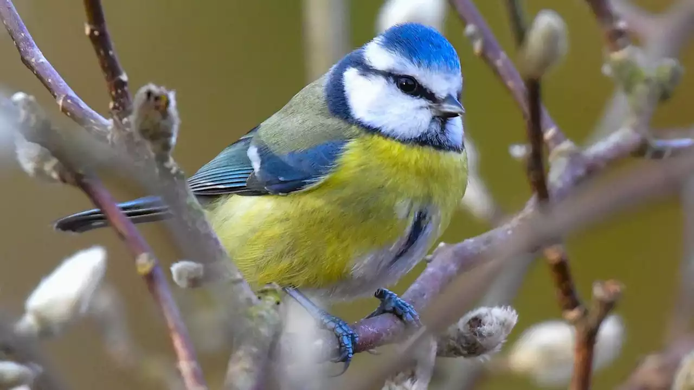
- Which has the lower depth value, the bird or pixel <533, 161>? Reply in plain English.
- Pixel <533, 161> is closest.
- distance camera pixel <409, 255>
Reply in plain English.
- I'd estimate 10.1 inches.
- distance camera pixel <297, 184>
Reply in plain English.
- Looks like 10.2 inches.
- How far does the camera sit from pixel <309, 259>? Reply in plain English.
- 9.8 inches from the camera.
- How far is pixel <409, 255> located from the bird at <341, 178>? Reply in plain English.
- Roughly 1.0 inches.
